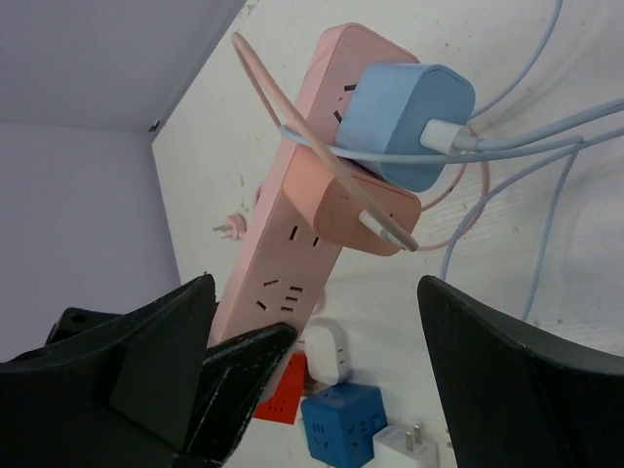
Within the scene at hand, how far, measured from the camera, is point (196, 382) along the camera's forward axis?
129 millimetres

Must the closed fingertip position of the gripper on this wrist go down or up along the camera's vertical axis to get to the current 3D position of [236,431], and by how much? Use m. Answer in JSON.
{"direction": "down", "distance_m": 0.083}

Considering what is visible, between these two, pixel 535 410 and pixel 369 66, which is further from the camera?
pixel 369 66

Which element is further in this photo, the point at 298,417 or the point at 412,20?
the point at 298,417

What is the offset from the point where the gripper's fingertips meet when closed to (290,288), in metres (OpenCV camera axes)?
(-0.014, 0.006, 0.044)

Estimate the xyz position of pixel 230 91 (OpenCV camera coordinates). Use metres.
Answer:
(-0.123, -0.206, 0.527)

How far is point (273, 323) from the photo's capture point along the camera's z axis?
0.198 meters

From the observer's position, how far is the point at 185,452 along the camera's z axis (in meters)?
0.187

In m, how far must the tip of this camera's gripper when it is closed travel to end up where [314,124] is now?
0.068

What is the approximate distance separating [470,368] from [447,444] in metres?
0.277

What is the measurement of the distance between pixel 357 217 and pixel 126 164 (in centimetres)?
78.2

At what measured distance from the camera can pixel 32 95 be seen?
0.613m

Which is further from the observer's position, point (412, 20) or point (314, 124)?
point (412, 20)

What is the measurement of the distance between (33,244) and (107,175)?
7.24 inches

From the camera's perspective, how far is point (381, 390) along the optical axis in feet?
1.244

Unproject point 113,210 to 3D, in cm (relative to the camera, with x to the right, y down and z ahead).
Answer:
(-40.6, -5.9, 74.9)

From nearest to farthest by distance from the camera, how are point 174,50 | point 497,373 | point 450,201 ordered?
1. point 497,373
2. point 450,201
3. point 174,50

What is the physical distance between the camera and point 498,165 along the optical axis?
269mm

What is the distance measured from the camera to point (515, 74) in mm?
254

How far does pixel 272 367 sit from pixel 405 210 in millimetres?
111

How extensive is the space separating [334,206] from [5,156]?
77.4 centimetres

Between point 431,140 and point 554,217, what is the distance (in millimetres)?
166

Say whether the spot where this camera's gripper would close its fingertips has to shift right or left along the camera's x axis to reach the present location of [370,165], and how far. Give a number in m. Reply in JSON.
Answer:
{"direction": "right", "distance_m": 0.020}

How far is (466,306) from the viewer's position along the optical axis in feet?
0.357

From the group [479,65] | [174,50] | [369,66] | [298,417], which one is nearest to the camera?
[369,66]

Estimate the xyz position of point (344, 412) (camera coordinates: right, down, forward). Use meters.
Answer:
(0.023, 0.158, 0.349)

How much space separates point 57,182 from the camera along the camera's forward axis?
0.698 meters
